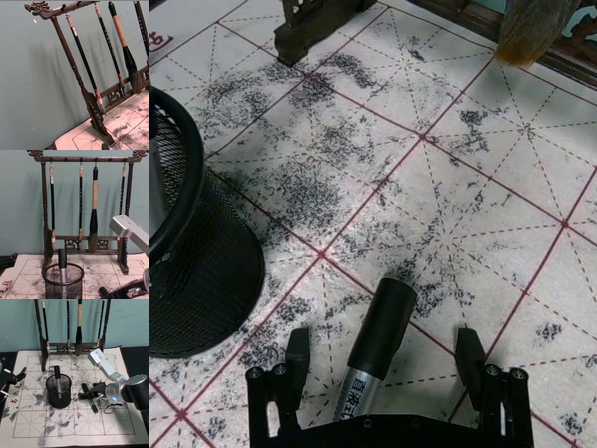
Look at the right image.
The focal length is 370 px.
The distance between the lens and the point at <530, 44> is 17.2 cm.
The pen holder at pixel <210, 281> appears at a camera distance of 14.4 cm.
The point at <343, 158> sits 22.9 cm from the camera.
Between the point at <513, 145> and the point at <344, 407>, the lens is nearest to the point at <344, 407>.
The vector from the point at <475, 366> to the point at <513, 145> has a length of 14.9 cm.
Comparing how far the point at <266, 78> and the marker at pixel <380, 337> are from the camera, the farther is the point at <266, 78>.
